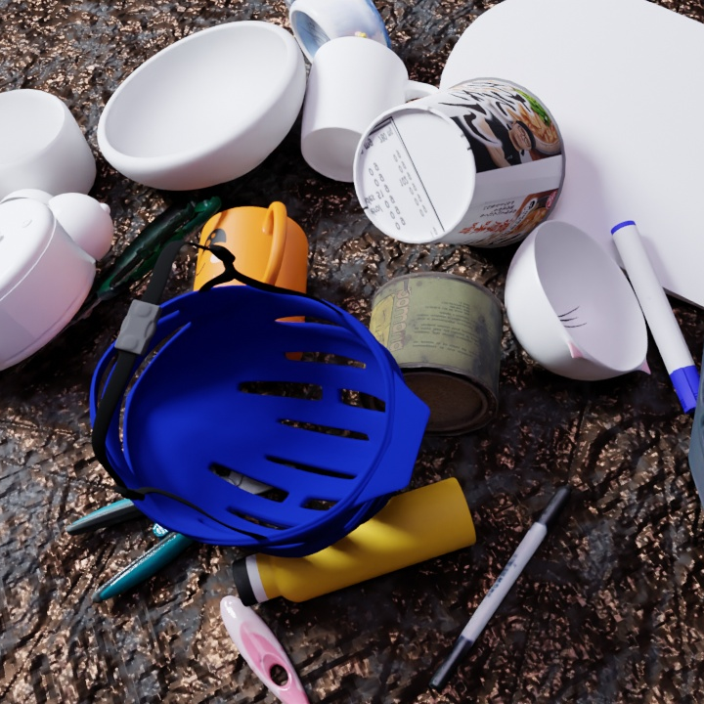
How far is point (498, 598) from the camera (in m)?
0.541
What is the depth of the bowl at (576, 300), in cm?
61.0
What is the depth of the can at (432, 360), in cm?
59.0
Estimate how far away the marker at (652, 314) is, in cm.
62.1
